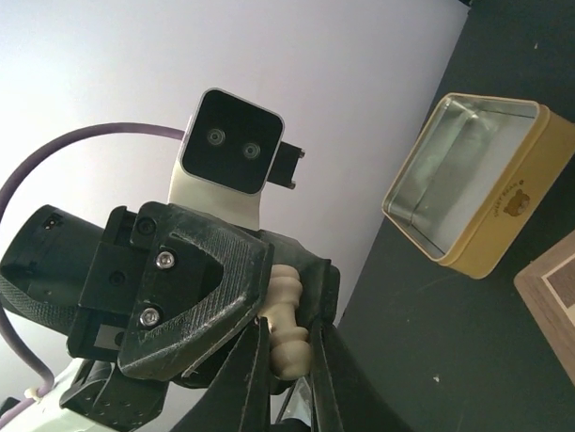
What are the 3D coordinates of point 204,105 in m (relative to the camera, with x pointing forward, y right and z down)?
(0.172, -0.039, -0.052)

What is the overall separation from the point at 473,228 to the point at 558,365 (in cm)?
13.3

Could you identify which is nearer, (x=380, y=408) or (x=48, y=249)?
(x=380, y=408)

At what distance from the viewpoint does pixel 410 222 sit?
541mm

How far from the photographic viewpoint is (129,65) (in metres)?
0.597

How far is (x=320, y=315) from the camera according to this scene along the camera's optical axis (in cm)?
9.9

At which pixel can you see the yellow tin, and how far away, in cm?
(510, 212), 36.6 cm

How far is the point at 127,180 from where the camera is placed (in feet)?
2.021

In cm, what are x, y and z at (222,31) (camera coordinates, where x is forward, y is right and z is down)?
(62.2, -11.2, -31.5)

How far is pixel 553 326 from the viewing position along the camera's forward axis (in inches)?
11.28

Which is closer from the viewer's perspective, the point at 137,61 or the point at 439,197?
the point at 439,197

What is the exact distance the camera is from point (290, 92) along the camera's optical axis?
658 mm

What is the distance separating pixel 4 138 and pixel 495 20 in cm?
79.0

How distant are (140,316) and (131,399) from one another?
148 millimetres

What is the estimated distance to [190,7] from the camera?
1.991 feet

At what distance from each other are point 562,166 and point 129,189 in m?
0.595

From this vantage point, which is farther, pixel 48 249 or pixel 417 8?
pixel 417 8

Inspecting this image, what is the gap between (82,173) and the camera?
1.971 ft
